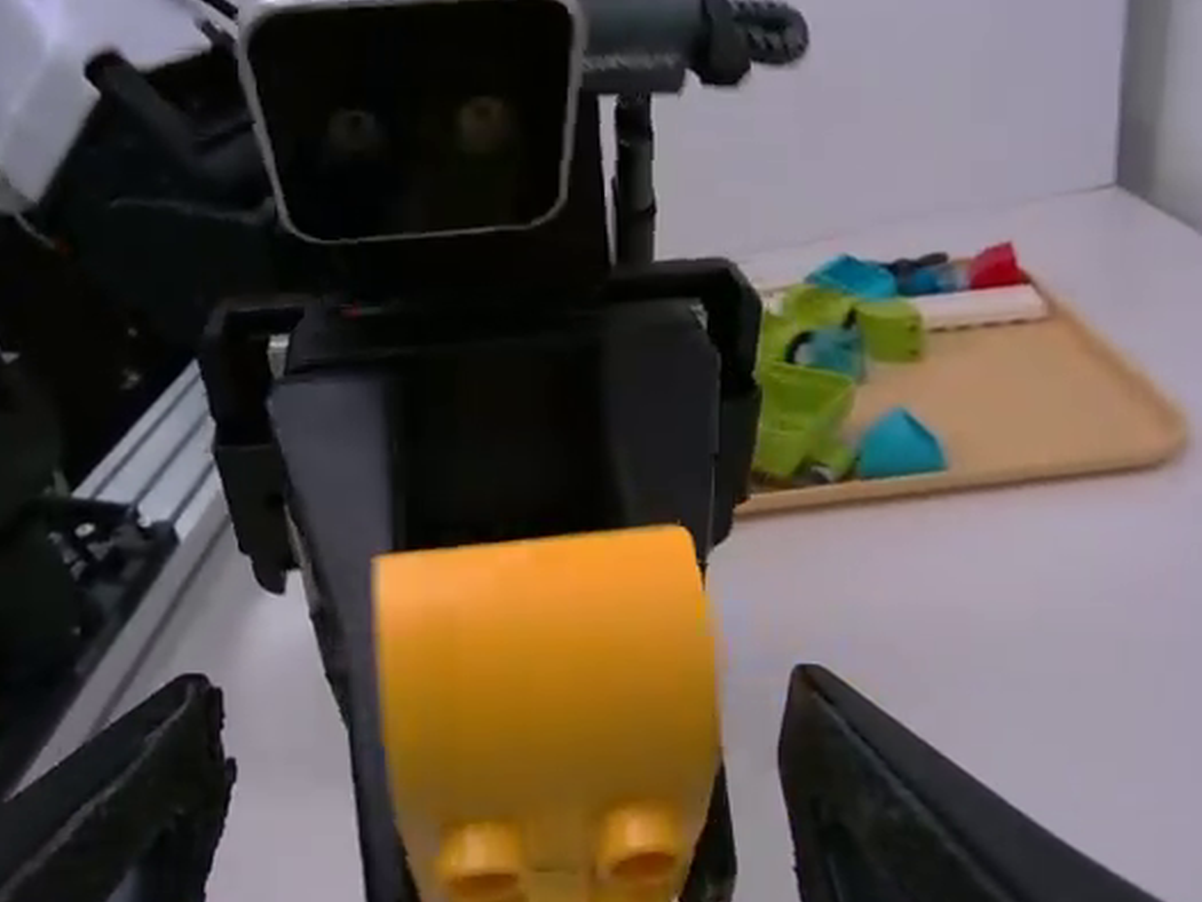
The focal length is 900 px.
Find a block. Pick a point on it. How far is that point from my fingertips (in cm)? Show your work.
Where the fingertips would meet: pixel (503, 719), depth ≈ 9.5 cm
Block: pixel (546, 690), depth ≈ 8.3 cm
Ahead = object depth − fingertip depth = 8.3 − 9.5 = -1.2 cm
Right of the fingertips ≈ 0.4 cm
Down from the fingertips ≈ -0.7 cm
Straight-line distance = √(ahead² + right² + down²) = √((-1.2)² + 0.4² + (-0.7)²) = 1.4 cm
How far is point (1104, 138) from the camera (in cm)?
71.0
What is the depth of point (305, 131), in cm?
11.5
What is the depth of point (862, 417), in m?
0.527
